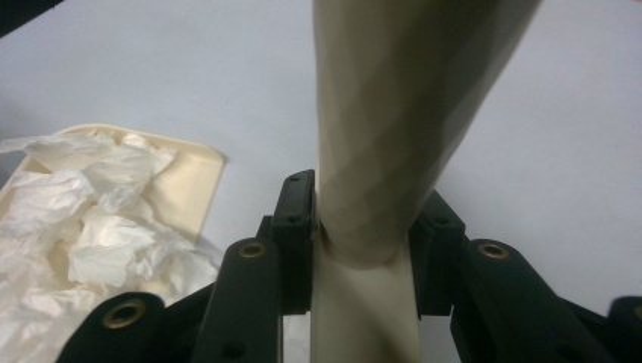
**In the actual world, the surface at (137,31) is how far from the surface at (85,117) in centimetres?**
10

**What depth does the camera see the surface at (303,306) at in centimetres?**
8

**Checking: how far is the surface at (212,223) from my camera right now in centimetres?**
20

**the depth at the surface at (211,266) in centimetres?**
18

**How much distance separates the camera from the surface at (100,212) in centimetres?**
19

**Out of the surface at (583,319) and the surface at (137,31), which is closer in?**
surface at (583,319)

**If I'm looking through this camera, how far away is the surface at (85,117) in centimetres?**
26

